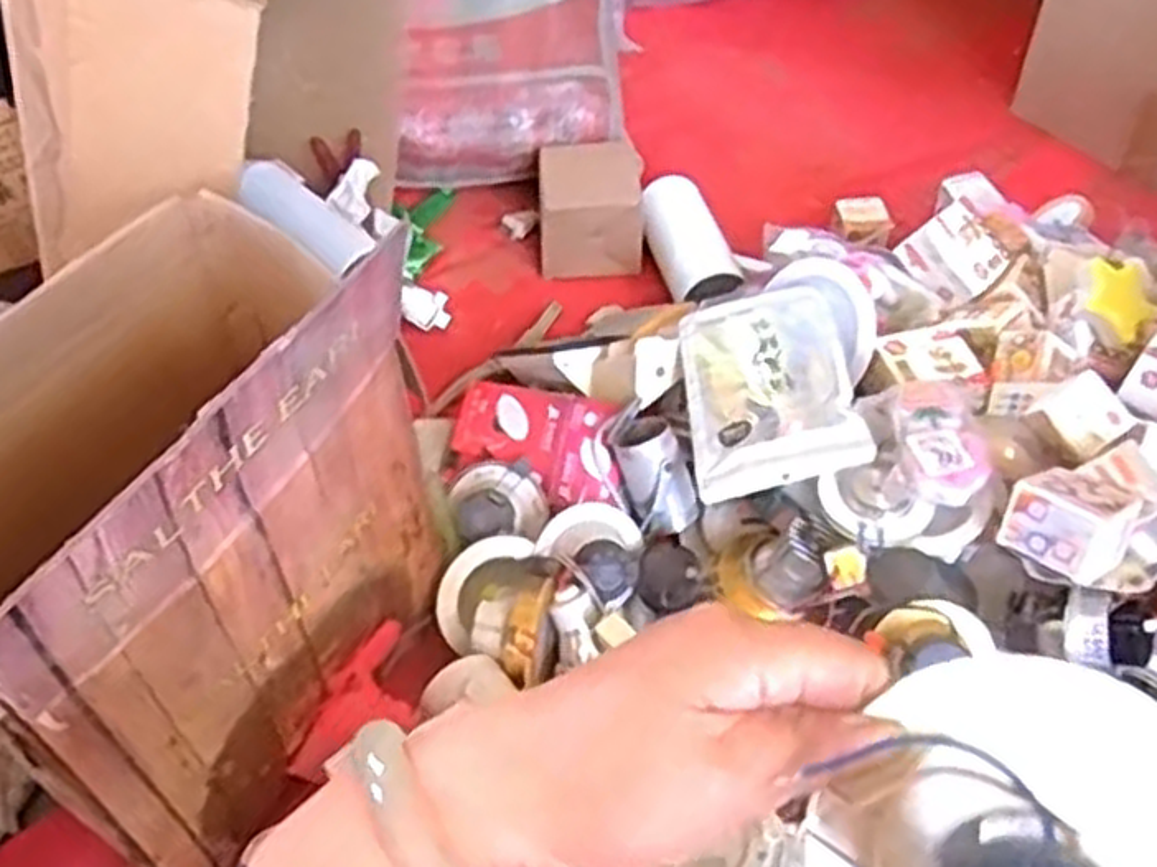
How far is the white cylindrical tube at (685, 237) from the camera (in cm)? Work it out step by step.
Endpoints: (655, 179), (712, 297)
Real span: about 14.3 cm
Apparent span = sqrt((712 - 655)^2 + (297 - 179)^2) = 131 px
Focal length: about 1100 px
Distance = focal length * real span / apparent span = 1100 * 14.3 / 131 = 120.1 cm
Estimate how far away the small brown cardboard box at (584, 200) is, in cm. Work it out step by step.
Endpoints: (591, 143), (591, 277)
Real span: about 14.9 cm
Apparent span = 277 - 143 = 134 px
Distance = focal length * real span / apparent span = 1100 * 14.9 / 134 = 122.3 cm
